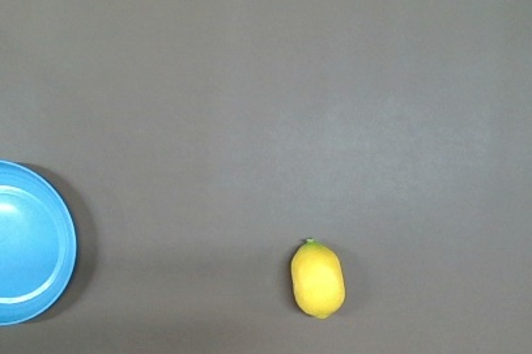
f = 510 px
(1) To pick up the lemon at pixel (316, 268), how wide is it across, in millimeters? Number only.
Solution: 55
(2) Before I go further, how long is the lemon at pixel (316, 268), in millimeters? Number only.
Solution: 94
